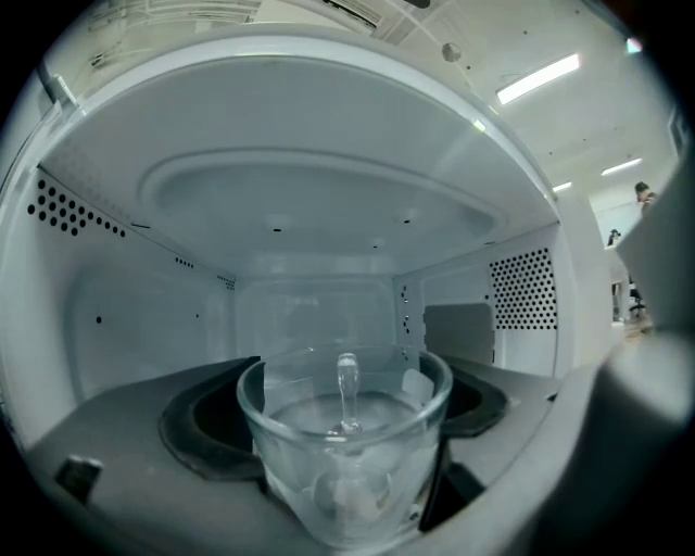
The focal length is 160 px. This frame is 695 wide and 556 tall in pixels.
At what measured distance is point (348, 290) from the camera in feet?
0.94

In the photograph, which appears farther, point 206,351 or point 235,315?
point 235,315

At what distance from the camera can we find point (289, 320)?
25.6cm

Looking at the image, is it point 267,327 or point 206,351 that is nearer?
point 206,351

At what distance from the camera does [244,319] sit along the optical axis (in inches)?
9.23

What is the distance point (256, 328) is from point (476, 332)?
0.30 metres

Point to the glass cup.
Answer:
[344, 440]

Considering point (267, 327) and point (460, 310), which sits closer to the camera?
point (460, 310)

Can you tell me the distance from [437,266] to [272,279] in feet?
0.82

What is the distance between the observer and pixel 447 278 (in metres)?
0.19

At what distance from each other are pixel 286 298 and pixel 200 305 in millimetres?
126

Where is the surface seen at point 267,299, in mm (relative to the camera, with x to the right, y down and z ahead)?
(-129, 34, 250)

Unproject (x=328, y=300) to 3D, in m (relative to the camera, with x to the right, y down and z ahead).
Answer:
(-0.031, 0.037, 0.276)

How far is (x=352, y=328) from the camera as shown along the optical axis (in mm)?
279

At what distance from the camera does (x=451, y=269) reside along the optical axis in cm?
18.6

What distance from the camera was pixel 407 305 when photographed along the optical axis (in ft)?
0.90

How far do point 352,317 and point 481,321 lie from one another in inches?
7.64

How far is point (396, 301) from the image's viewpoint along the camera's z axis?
30.0 cm
